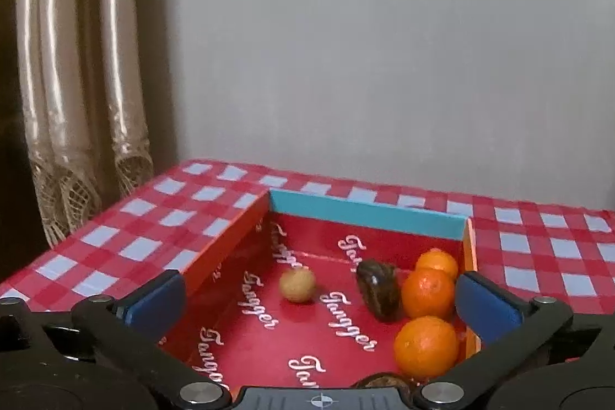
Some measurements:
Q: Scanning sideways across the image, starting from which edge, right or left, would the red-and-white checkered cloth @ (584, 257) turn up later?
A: left
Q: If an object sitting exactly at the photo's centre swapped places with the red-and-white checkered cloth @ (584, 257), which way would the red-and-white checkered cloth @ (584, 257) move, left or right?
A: left
